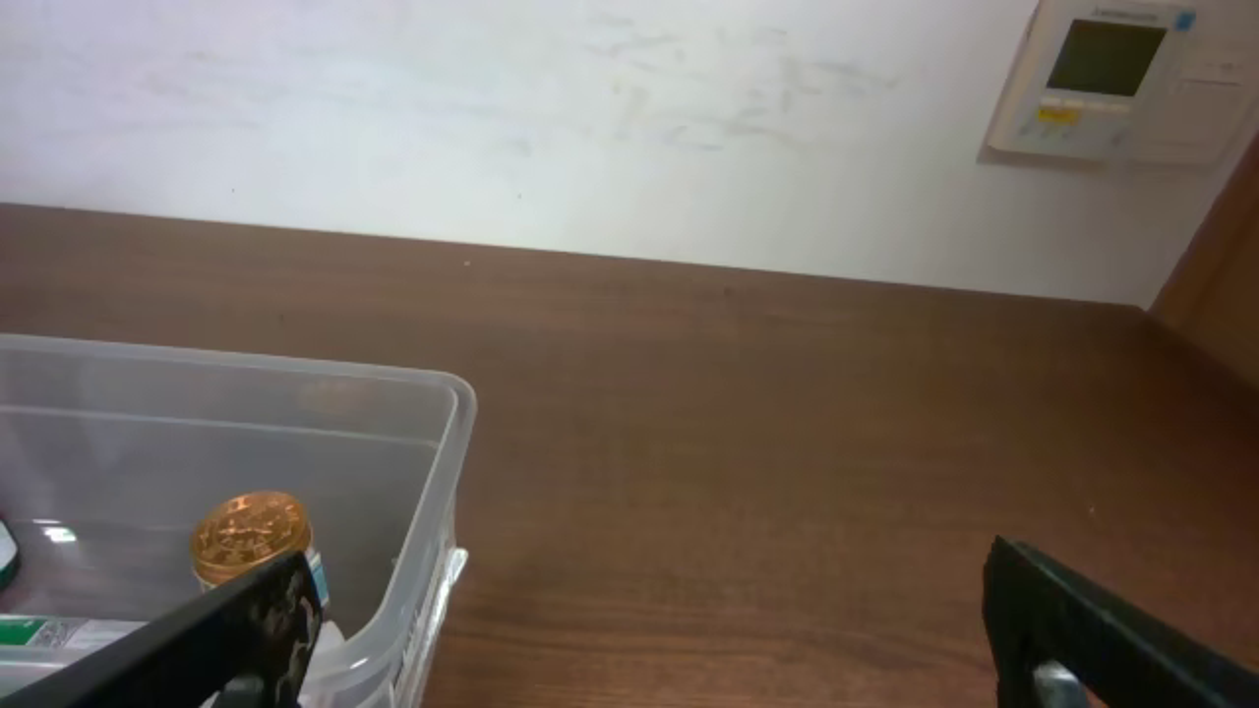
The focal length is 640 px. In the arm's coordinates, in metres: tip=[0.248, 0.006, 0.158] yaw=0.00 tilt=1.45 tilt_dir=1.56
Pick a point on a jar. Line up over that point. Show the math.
Jar: at (256, 528)
Going straight down, the gripper lands: below the image
Error right in the image ≈ -0.127 m
Error up in the image ≈ 0.104 m
Image right, in the arm's axes = (cos(yaw), sin(yaw)) = (cos(0.00), sin(0.00)) = (1.000, 0.000)
Image up, in the arm's axes = (-sin(yaw), cos(yaw)) = (0.000, 1.000)
Move = error right × image right + error up × image up = -0.127 × (1.000, 0.000) + 0.104 × (0.000, 1.000) = (-0.127, 0.104) m
Target = tip + move = (0.248, 0.006) + (-0.127, 0.104) = (0.121, 0.110) m
Length of the move = √((-0.127)² + 0.104²) = 0.164 m
Lined up before the move (within 0.02 m)? 0.164 ≥ 0.02, so no
